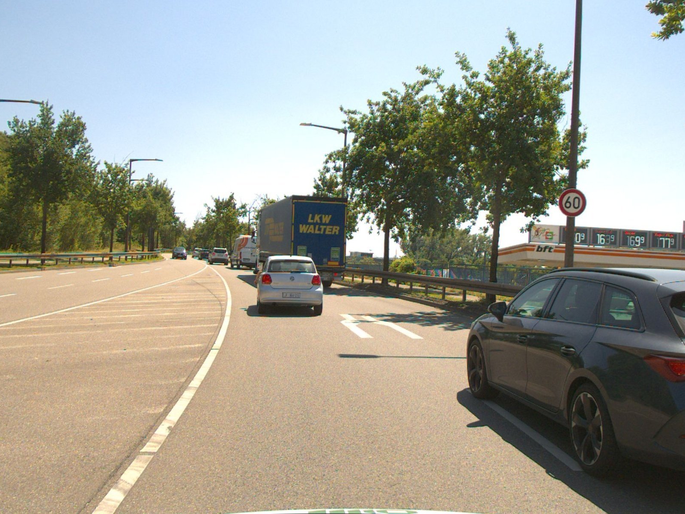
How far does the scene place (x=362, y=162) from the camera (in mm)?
32426

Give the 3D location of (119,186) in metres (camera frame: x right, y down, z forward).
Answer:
(-17.53, -5.28, 53.92)

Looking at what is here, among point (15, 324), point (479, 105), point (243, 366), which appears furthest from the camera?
point (479, 105)

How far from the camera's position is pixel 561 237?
131 feet

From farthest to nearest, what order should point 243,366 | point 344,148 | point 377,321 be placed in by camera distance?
point 344,148, point 377,321, point 243,366

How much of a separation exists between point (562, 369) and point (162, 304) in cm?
1576

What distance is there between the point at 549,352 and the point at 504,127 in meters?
15.4

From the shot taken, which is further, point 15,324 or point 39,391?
point 15,324

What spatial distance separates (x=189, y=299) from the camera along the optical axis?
21776 mm

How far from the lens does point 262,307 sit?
56.3 ft

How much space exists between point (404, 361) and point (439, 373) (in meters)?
1.09

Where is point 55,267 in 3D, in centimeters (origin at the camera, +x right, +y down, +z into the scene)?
(-1759, 61, 4192)

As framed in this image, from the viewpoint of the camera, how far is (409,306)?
21920 millimetres

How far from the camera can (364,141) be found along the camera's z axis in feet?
108

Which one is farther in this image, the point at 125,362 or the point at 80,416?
the point at 125,362

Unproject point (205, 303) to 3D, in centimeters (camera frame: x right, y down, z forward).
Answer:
(-408, 133, 2051)

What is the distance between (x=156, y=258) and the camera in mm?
72672

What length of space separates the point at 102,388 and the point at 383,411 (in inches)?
126

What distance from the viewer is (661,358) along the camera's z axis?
435 centimetres

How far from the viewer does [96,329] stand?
43.3 ft

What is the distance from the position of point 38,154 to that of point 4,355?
3549 cm

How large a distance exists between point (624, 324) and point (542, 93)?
1514 centimetres

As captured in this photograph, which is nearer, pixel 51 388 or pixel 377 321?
pixel 51 388
